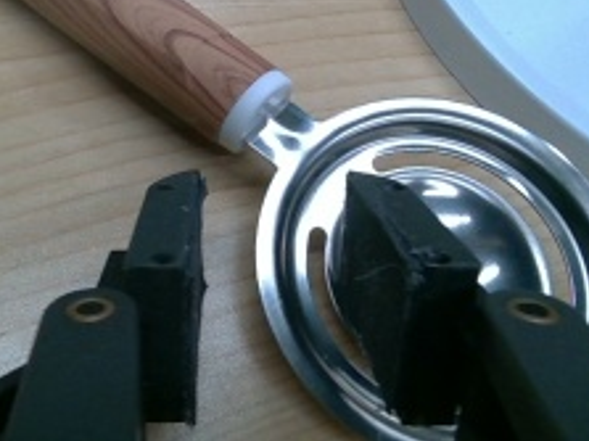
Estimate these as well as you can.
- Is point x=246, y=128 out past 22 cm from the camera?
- No.
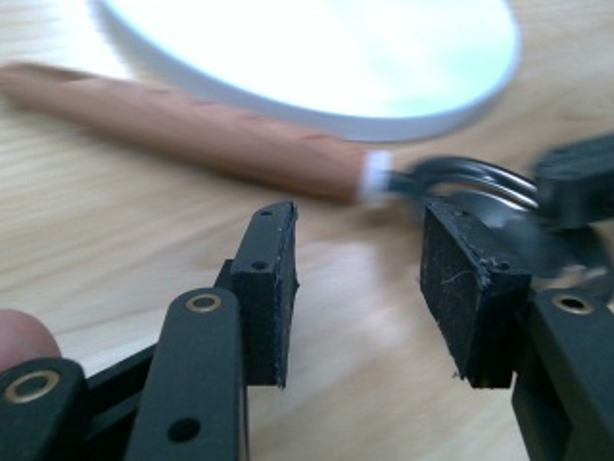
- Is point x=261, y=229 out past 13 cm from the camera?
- No.
